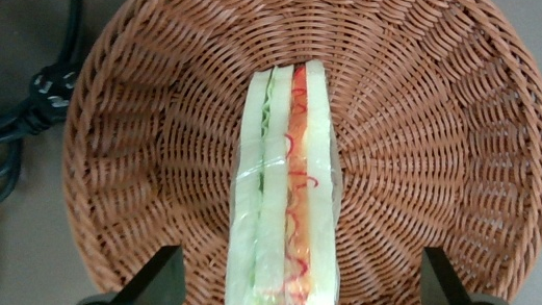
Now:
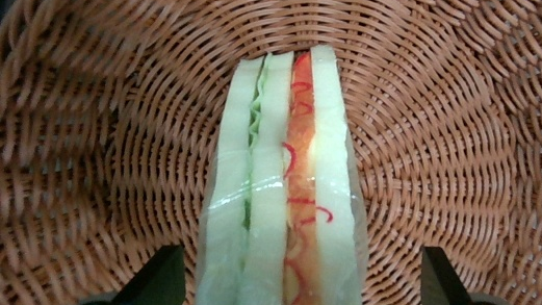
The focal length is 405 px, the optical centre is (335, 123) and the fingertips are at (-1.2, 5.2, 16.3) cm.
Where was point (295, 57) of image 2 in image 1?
[295, 69]
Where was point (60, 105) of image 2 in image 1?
[127, 108]
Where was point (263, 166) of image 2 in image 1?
[272, 150]
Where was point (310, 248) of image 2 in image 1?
[303, 202]
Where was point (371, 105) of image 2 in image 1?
[353, 103]
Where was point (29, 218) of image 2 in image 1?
[109, 188]
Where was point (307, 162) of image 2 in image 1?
[301, 147]
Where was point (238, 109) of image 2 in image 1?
[254, 110]
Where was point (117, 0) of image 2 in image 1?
[165, 32]
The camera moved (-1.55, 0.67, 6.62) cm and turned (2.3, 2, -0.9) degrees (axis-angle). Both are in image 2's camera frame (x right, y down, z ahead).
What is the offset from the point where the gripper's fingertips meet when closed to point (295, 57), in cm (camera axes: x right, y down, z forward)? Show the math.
Same point in image 1: (295, 69)
Lens distortion: small
Without the rotation = (295, 69) rotated by (-2.3, -2, 0.9) degrees = (282, 85)
Parallax in y = 85 - 57 = 28 px
Pixels from centre = 85 - 123 = -38 px
Depth = (focal length * move down - pixels from centre * move ahead) / parallax = (405 * 0.67 - (-38) * 6.62) / 28 = (271.35 - (-251.56)) / 28 = 522.91 / 28 = 18.7 cm
Right of the camera = (x - centre x) * depth / focal length = (295 - 335) * 18.7 / 405 = -1.8 cm
Down from the camera = (y - centre y) * depth / focal length = (57 - 123) * 18.7 / 405 = -3.0 cm
From the fingertips = (right, down, depth) - fingertips = (-1.8, -3.0, 18.7) - (-1.2, 5.2, 16.3) = (-0.6, -8.2, 2.4) cm
Would closing now pinch that exact spot? no
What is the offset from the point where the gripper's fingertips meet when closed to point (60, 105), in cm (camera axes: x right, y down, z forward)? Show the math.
Same point in image 1: (127, 108)
Lens distortion: small
Without the rotation = (127, 108) rotated by (-2.3, -2, 0.9) degrees = (109, 121)
Parallax in x = 109 - 60 = 49 px
Pixels from centre = 109 - 335 = -226 px
Depth = (focal length * move right - pixels from centre * move ahead) / parallax = (405 * (-1.55) - (-226) * 6.62) / 49 = (-627.75 - (-1496.12)) / 49 = 868.37 / 49 = 17.7 cm
Right of the camera = (x - centre x) * depth / focal length = (60 - 335) * 17.7 / 405 = -12.0 cm
Down from the camera = (y - centre y) * depth / focal length = (105 - 123) * 17.7 / 405 = -0.8 cm
From the fingertips = (right, down, depth) - fingertips = (-12.0, -0.8, 17.7) - (-1.2, 5.2, 16.3) = (-10.8, -6.0, 1.4) cm
Would closing now pinch that exact spot? no
